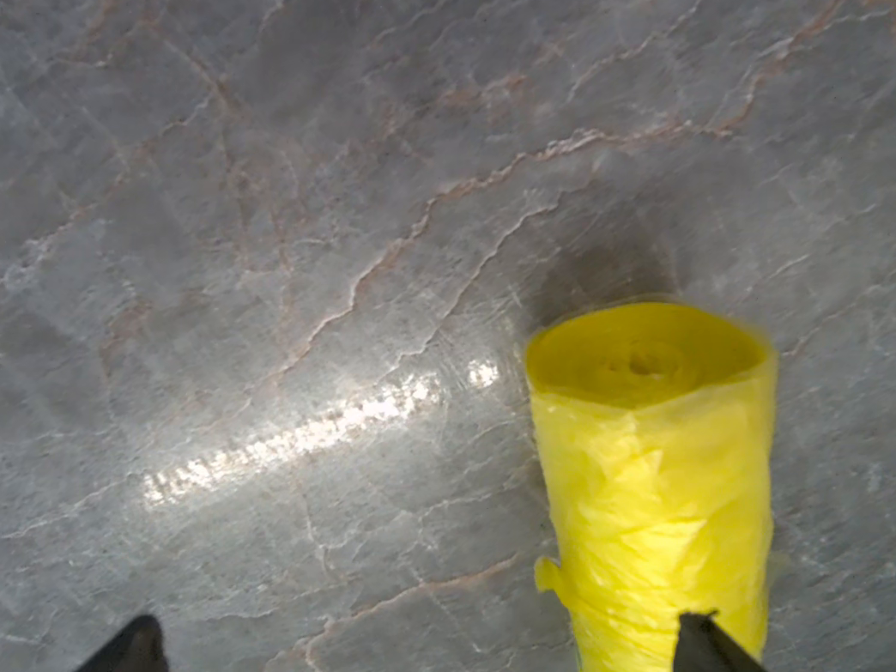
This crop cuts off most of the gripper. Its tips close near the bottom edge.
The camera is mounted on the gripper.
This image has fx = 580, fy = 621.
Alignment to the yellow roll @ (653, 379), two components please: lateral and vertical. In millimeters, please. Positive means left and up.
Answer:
(-47, +28)
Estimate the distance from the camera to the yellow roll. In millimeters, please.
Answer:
115
